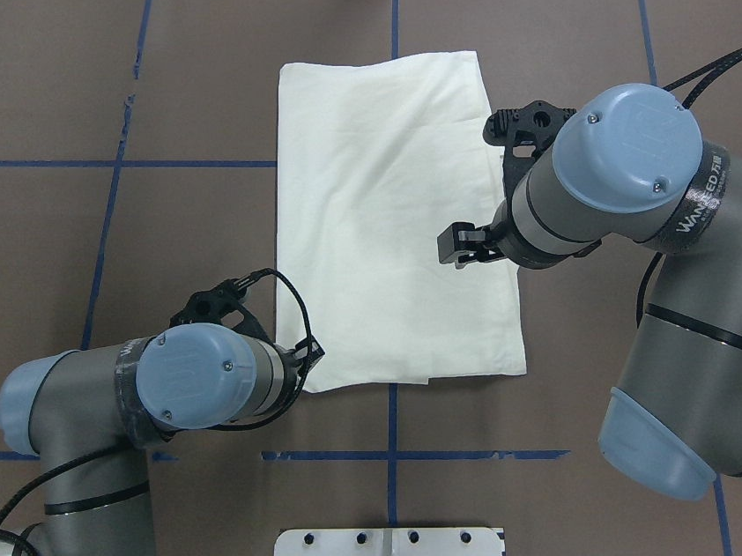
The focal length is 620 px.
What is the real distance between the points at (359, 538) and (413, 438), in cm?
12.9
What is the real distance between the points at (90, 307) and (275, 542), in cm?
39.0
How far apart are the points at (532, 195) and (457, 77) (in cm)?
53.5
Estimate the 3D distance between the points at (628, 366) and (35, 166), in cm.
85.9
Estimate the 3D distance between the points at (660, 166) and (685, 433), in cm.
16.6
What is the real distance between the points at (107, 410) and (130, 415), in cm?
1.8
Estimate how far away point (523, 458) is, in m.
0.76
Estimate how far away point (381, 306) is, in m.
0.82
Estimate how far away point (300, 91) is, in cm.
92.4
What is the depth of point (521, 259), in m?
0.53
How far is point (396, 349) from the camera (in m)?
0.78
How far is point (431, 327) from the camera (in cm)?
80.2
